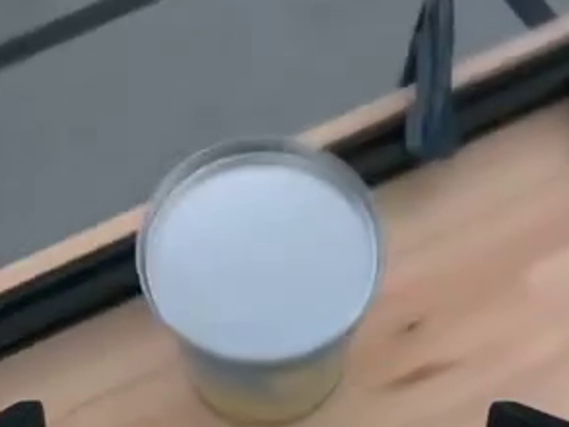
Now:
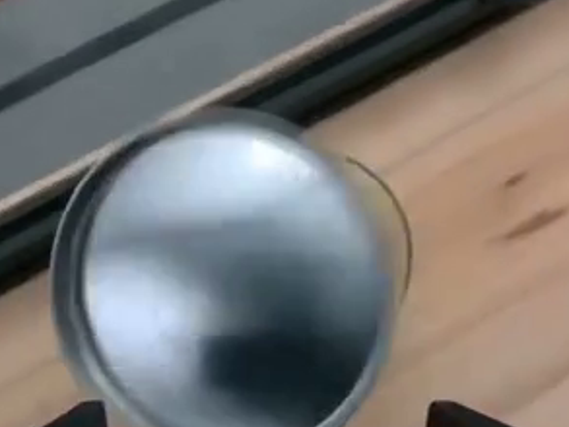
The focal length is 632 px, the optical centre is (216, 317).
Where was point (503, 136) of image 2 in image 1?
[410, 283]
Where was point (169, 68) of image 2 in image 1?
[184, 36]
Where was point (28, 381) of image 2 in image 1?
out of view
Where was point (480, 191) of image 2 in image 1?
[379, 336]
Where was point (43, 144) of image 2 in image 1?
[51, 104]
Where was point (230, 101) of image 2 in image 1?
hidden
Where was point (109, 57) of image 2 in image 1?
[125, 17]
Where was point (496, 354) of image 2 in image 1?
out of view
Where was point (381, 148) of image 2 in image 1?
hidden
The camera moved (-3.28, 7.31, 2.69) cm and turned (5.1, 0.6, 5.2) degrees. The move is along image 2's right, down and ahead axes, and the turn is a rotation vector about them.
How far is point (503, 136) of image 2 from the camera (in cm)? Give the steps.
Same point in image 1: (410, 283)
Lens distortion: small
With the camera's turn undone = (410, 283) rotated by (-5.1, -0.6, -5.2) degrees = (401, 322)
Shift in y = 322 - 136 = 186 px
Pixels from centre = 322 - 317 = 5 px
Depth = (focal length × move down - pixels from centre × move ahead) / shift = (632 × 7.31 - 5 × 2.69) / 186 = (4619.92 - 13.45) / 186 = 4606.47 / 186 = 24.8 cm
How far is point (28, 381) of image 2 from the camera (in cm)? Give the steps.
Same point in image 1: out of view, so can't triangulate
Depth by eye ≈ 22.5 cm
